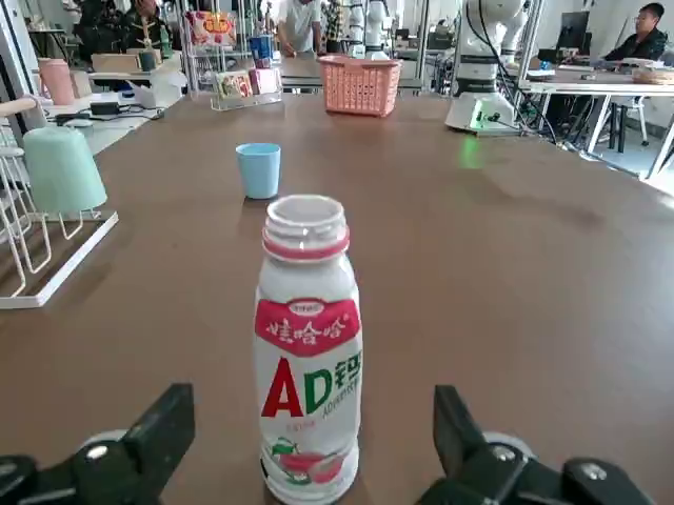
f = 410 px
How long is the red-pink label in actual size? 2.0 inches.
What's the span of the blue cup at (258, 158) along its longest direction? 4.0 inches.
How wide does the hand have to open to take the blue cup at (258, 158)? 2.6 inches.
